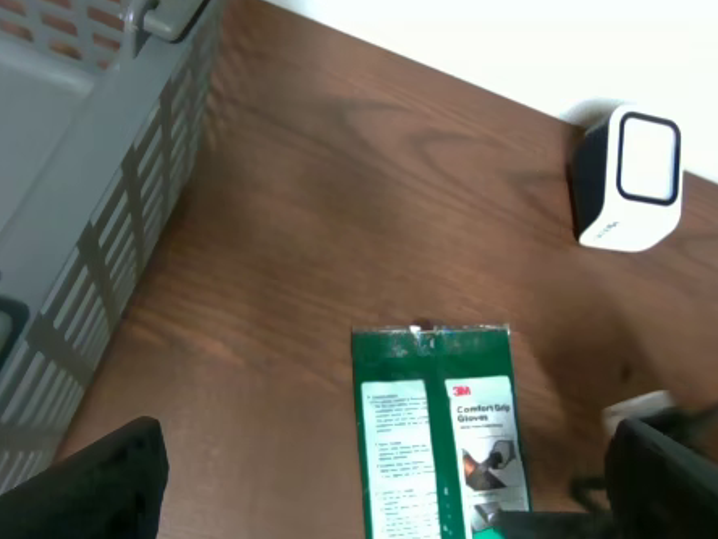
Looking through the camera, the spot at pixel <489, 159> is about 21.0in away.
From where the picture was taken, the spot at pixel <707, 253> is about 22.3in away.
The spot at pixel <597, 54> lies at roughly 19.3in from the camera.
